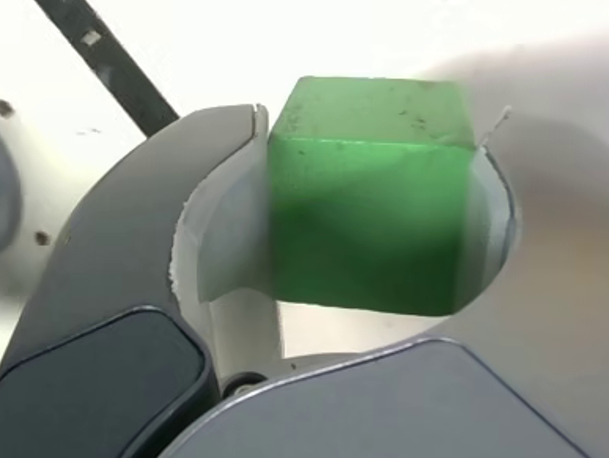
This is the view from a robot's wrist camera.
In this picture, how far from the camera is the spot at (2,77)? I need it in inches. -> Around 10.5 in.
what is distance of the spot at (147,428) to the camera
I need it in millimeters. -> The depth is 63 mm.
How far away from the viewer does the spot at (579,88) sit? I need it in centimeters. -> I'd estimate 22.1 cm.
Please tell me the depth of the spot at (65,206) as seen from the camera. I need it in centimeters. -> The camera is 29.6 cm from the spot at (65,206).
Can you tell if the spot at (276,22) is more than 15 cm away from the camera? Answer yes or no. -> Yes
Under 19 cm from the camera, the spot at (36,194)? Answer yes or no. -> No
